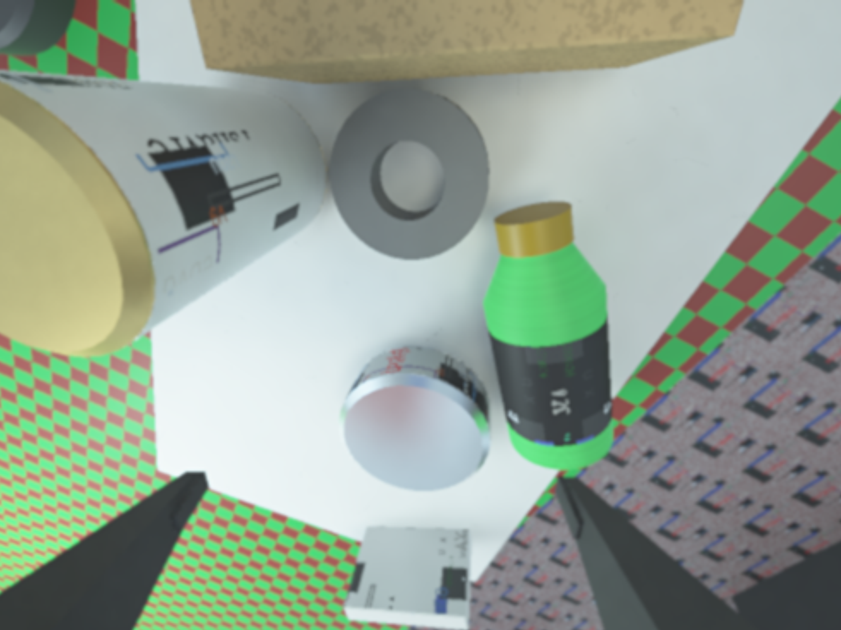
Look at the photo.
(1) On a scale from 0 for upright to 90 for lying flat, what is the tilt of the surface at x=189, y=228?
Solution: Around 0°
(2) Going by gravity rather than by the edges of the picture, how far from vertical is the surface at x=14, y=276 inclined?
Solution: Around 90°
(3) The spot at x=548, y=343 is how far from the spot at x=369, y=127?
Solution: Around 112 mm
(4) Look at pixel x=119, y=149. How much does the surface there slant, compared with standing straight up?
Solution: Around 0°
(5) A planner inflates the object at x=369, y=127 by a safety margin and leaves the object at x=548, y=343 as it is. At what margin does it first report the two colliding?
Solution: Around 6 mm
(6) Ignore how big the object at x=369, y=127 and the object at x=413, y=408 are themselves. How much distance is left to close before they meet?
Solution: Around 56 mm
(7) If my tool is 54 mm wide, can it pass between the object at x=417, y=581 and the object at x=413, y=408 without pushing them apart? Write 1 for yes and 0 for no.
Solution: 1
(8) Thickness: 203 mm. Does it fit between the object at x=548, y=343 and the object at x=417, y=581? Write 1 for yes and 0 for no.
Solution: 0
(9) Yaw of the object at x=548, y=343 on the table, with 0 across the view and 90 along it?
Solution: Around 76°
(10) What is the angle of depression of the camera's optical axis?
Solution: Around 62°
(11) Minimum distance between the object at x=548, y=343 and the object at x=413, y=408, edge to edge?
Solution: Around 9 mm
